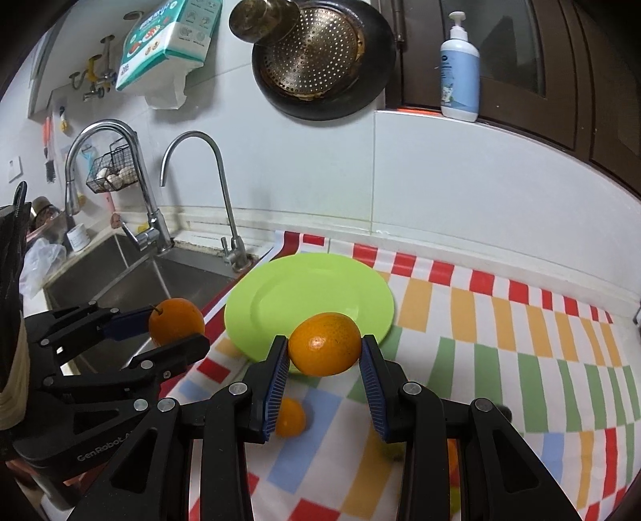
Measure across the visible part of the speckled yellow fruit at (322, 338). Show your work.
Actual size ≈ 2.9 cm
Edge pixels: (318, 314), (330, 375)
Apparent size = √((330 - 318)² + (375 - 314)²) = 62 px
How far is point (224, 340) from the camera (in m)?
0.29
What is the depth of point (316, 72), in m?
0.25
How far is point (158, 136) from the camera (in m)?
0.45
